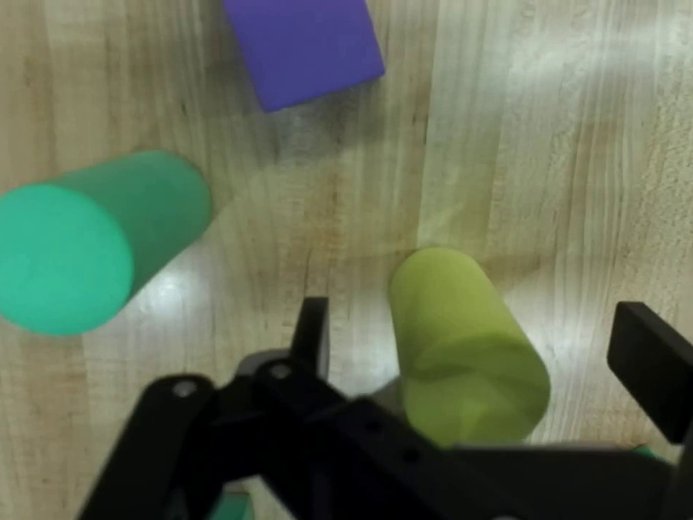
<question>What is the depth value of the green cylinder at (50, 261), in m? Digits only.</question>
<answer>0.129</answer>
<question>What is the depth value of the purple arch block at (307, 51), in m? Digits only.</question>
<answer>0.147</answer>
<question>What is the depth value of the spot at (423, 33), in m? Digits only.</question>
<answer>0.182</answer>
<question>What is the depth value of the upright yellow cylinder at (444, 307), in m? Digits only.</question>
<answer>0.147</answer>
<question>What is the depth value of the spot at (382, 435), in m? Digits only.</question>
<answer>0.087</answer>
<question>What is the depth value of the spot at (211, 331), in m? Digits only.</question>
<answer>0.220</answer>
